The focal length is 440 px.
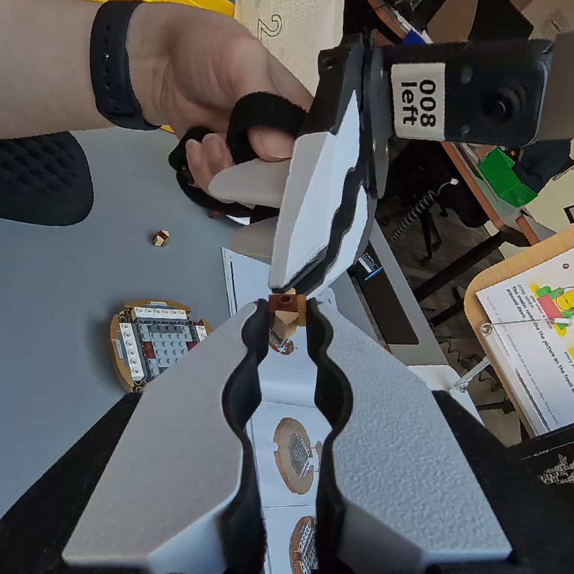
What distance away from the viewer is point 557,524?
0.062 meters

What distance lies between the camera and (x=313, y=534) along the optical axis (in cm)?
36.6

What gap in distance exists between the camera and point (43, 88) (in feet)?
0.923

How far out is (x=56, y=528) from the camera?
0.063 metres

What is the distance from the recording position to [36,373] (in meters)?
0.309

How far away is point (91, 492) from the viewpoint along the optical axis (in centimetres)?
6.9

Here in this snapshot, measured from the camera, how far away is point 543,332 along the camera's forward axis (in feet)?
1.663

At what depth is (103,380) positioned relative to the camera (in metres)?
0.336

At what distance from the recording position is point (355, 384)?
9.4 centimetres
